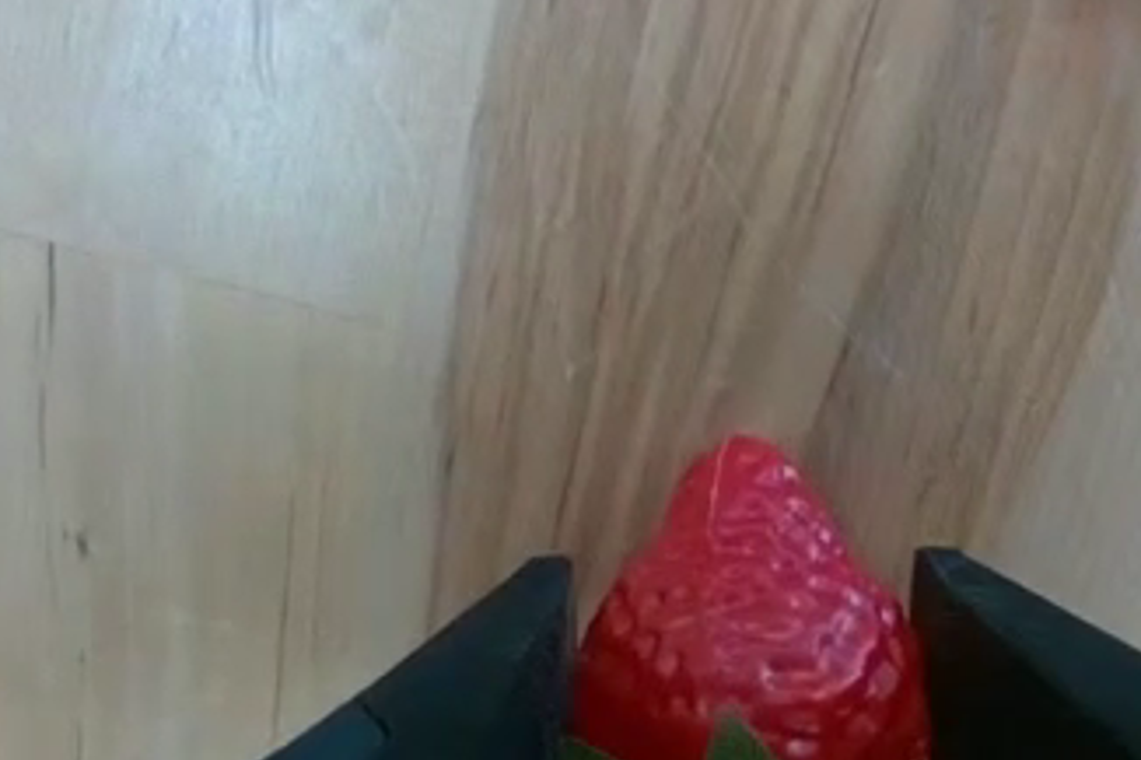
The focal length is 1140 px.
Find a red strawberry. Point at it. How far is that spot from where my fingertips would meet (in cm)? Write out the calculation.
Where the fingertips would meet: pixel (739, 606), depth ≈ 11.0 cm
Red strawberry: pixel (750, 628), depth ≈ 9.5 cm
Forward = object depth − fingertip depth = 9.5 − 11.0 = -1.5 cm
Right of the fingertips ≈ 0.0 cm
Down from the fingertips ≈ -0.1 cm
Straight-line distance = √(forward² + right² + down²) = √((-1.5)² + 0.0² + (-0.1)²) = 1.5 cm
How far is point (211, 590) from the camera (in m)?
0.112
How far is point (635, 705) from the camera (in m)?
0.095
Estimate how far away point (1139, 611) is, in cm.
11.6
